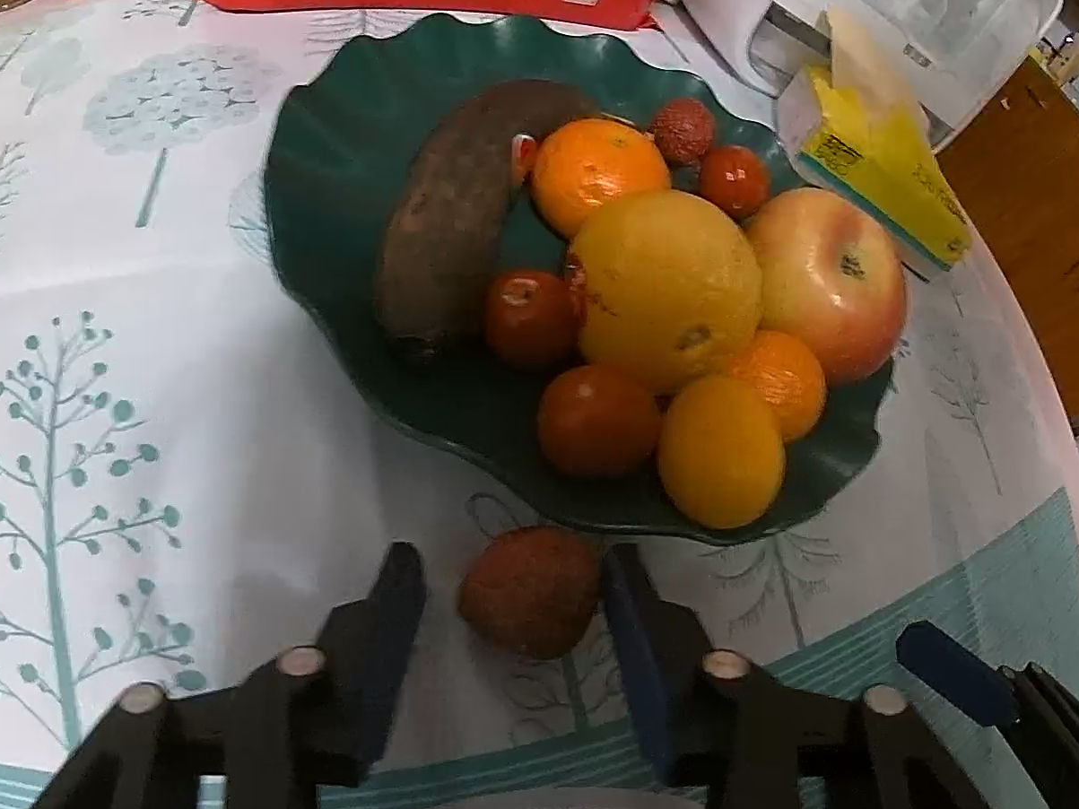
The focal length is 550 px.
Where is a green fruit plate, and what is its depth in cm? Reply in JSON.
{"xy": [329, 172], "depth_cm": 15.1}
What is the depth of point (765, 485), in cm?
11.8
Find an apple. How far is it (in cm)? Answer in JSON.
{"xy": [831, 280], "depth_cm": 14.4}
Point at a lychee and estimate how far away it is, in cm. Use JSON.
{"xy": [531, 591], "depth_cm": 10.9}
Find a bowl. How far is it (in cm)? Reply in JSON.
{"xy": [448, 52], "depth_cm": 19.8}
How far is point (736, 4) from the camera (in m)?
0.271
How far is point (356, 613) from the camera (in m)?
0.095
